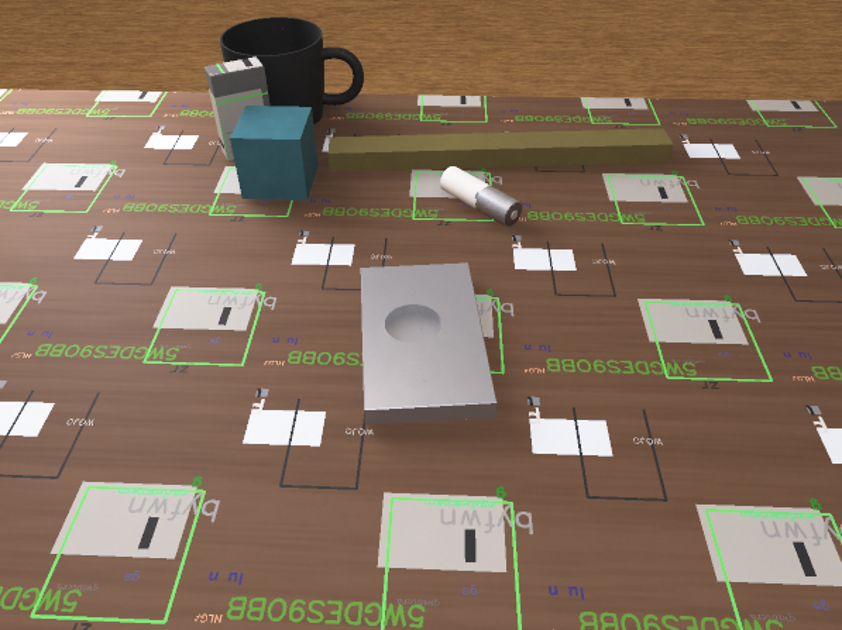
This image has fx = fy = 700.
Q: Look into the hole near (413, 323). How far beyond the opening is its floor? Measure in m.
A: ~0.007m
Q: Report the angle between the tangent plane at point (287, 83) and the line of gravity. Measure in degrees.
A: ~3 degrees
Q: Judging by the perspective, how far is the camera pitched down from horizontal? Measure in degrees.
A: ~42 degrees
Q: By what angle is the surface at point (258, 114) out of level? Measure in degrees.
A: ~0 degrees
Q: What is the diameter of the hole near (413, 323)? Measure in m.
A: ~0.036m
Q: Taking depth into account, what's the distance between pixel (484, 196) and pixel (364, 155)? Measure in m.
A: ~0.117m
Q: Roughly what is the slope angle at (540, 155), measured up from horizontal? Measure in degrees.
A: ~89 degrees
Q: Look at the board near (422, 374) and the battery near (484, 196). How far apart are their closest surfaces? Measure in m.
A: ~0.062m
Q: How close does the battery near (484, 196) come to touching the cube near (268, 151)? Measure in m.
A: ~0.106m
